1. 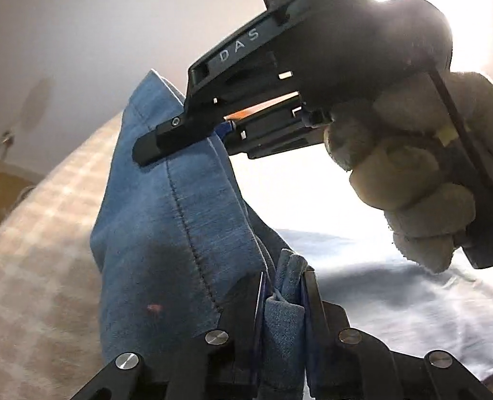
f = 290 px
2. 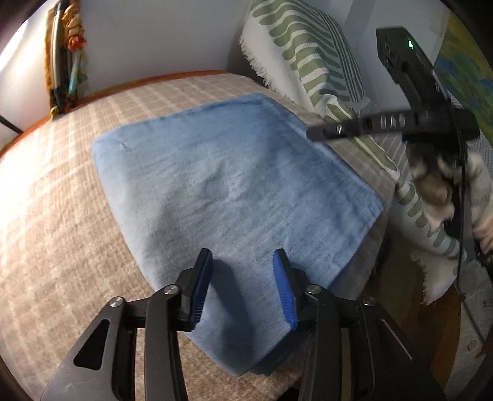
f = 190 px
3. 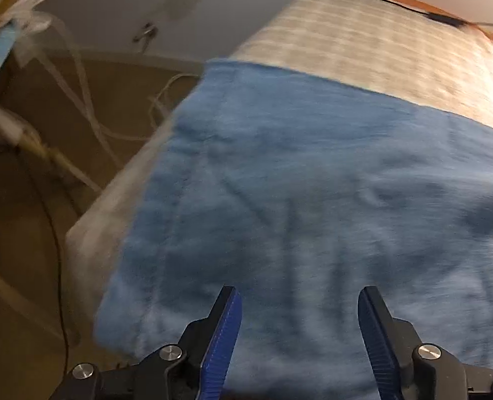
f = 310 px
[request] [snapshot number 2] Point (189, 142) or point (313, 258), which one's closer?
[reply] point (313, 258)
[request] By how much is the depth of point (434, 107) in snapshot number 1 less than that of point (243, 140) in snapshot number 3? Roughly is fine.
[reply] 8 cm
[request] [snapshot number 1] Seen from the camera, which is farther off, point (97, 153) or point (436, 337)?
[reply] point (97, 153)
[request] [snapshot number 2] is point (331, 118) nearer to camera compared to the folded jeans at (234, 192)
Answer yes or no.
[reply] no
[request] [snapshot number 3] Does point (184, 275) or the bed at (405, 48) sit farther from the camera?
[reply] the bed at (405, 48)
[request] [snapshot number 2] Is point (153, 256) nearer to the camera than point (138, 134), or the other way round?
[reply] point (153, 256)
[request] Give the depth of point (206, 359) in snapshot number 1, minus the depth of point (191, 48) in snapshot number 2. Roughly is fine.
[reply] -33 cm
